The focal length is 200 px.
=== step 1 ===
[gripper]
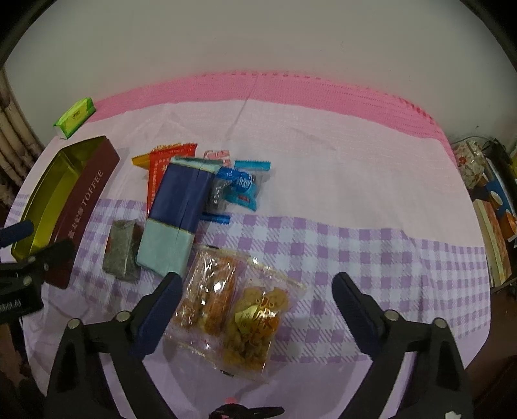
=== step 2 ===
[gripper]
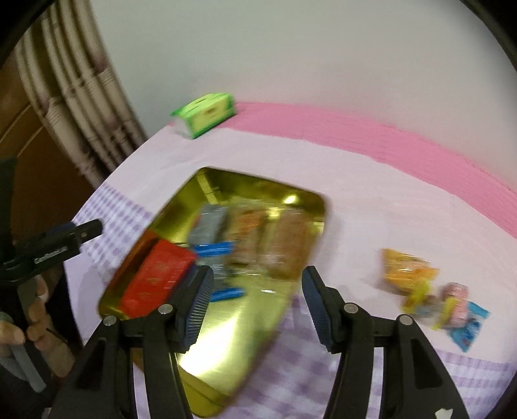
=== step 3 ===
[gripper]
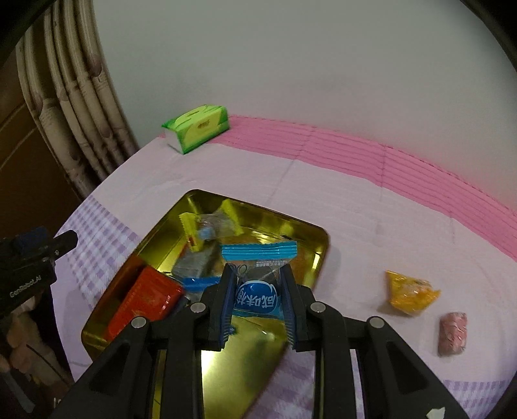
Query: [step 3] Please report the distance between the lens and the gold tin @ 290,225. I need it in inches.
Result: 7.9 inches.
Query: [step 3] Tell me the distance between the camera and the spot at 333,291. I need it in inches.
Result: 7.5 inches.
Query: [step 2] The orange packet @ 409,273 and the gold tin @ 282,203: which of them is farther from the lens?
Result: The gold tin.
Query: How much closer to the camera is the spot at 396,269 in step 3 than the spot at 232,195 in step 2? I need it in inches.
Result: 3.6 inches.
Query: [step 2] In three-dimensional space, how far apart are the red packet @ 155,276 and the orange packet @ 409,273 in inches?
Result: 10.5 inches.
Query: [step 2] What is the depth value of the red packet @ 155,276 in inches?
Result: 7.8 inches.
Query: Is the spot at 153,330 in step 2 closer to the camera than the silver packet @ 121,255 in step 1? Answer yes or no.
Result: Yes.
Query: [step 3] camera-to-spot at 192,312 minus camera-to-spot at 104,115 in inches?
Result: -24.4 inches.
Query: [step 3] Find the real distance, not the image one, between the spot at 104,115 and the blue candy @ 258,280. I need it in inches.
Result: 44.8 inches.
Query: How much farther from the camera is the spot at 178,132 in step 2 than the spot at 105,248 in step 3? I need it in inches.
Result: 8.5 inches.
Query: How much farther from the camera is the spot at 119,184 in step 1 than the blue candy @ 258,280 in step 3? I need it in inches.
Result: 5.6 inches.
